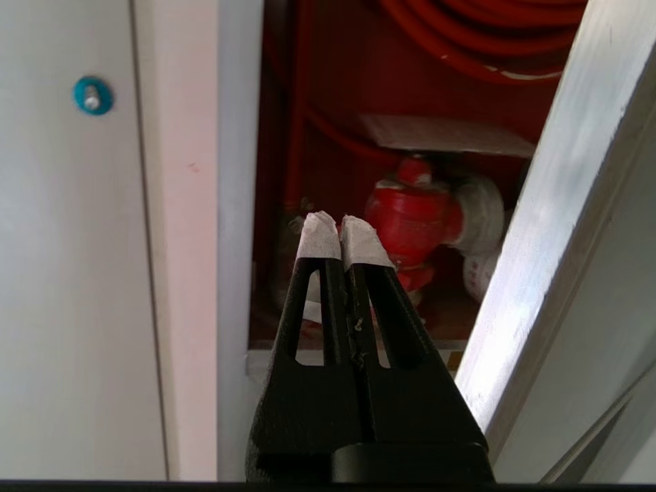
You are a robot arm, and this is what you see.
What depth does the camera see the red valve at (411, 219) at?
Options: 2638 mm | 251 mm | 550 mm | 1204 mm
550 mm

So how far away from us is the white rolled hose at (480, 212) in this picture?
Options: 92 mm | 311 mm | 572 mm | 169 mm
572 mm

i need the depth for the flat pale sheet at (443, 134)
Options: 346 mm | 516 mm
516 mm

What is the distance between the camera and point (182, 53)?
Options: 292 mm | 548 mm
548 mm

How far does point (175, 260) lie from the point of view of this shot?
Options: 168 mm | 676 mm | 267 mm | 425 mm
676 mm

Which is nearer to us in this shot, point (135, 206) or point (546, 24)?
Options: point (135, 206) | point (546, 24)
point (546, 24)

